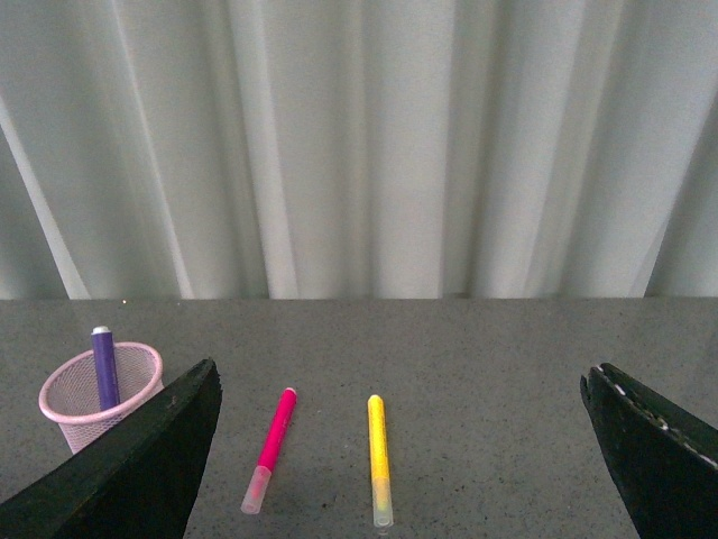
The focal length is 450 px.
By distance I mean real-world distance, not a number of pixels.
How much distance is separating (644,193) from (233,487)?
58.7 centimetres

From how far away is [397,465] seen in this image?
399mm

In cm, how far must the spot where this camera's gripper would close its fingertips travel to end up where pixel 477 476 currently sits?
34.0

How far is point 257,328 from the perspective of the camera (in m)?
0.59

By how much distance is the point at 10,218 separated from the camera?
2.033ft

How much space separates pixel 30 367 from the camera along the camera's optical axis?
20.67 inches

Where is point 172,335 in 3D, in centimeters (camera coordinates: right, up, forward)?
(-24.3, -7.8, 57.7)

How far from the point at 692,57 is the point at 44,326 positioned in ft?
2.81

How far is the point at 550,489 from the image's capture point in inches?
14.80

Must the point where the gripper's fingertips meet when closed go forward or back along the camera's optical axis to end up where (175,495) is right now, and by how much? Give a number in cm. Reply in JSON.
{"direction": "back", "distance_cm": 2.0}

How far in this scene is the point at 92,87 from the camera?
0.54 meters

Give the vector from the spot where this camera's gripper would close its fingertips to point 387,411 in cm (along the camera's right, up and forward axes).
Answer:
(2.1, -11.7, 35.6)

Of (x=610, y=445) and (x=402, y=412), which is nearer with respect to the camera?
(x=610, y=445)

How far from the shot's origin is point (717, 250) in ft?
2.02

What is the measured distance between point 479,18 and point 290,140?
0.839 ft

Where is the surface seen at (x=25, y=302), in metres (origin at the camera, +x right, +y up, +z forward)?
(-0.489, -0.040, 0.648)

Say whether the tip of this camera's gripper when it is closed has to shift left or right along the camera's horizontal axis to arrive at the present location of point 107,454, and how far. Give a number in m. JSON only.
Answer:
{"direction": "left", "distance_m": 0.047}

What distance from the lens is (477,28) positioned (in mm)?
504

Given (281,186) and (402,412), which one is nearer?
(402,412)

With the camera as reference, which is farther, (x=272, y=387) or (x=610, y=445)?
(x=272, y=387)

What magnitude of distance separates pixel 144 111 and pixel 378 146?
0.902 feet

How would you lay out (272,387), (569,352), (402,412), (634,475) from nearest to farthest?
(634,475) < (402,412) < (272,387) < (569,352)

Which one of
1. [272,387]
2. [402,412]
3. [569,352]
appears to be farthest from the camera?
[569,352]

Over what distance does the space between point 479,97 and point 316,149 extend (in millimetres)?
211

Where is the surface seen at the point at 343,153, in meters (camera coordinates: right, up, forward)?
(-0.020, 0.156, 0.574)

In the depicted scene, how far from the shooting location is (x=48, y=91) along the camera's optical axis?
0.53 m

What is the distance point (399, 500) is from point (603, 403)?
0.32 m
